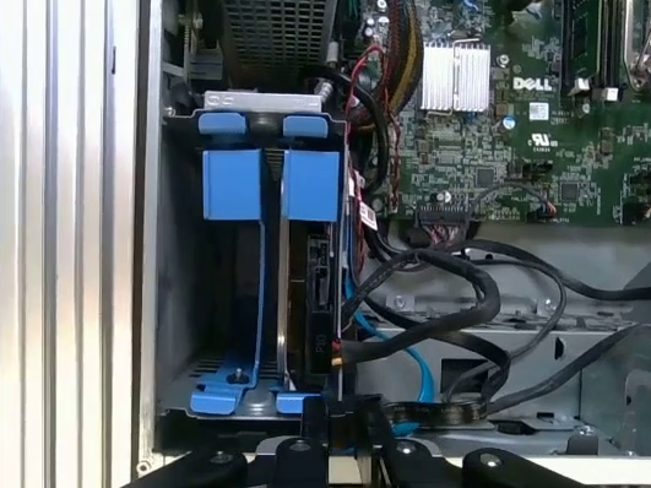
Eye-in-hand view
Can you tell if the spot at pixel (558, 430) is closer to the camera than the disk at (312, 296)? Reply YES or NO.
NO.

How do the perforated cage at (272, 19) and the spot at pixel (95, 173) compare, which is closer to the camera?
The perforated cage at (272, 19).

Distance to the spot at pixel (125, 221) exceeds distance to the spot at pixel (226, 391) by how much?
About 14.1 cm.

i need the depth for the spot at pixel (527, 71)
About 33.5 cm.

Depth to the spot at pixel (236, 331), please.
About 31.7 cm.

